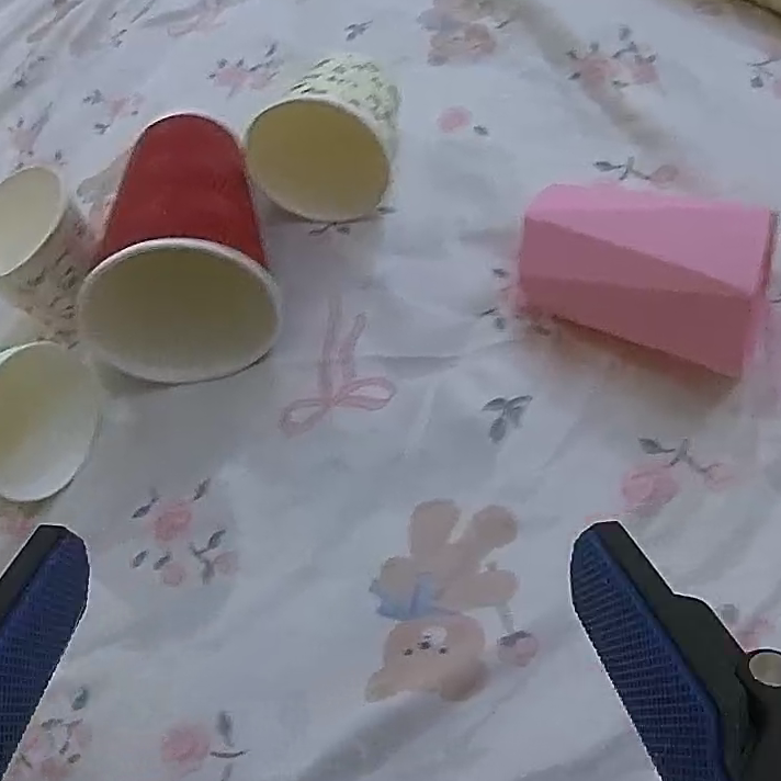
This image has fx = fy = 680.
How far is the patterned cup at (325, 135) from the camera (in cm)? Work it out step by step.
Physical size ≈ 7.0 cm
Opposite edges: (287, 89), (382, 205)
Size in the image = √((382 − 287)² + (205 − 89)²) = 150 px
Depth = focal length × physical size ÷ size in the image = 680 × 7.0 ÷ 150 = 31.7 cm
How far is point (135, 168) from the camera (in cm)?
31.1
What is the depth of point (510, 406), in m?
0.26
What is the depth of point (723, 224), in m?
0.20
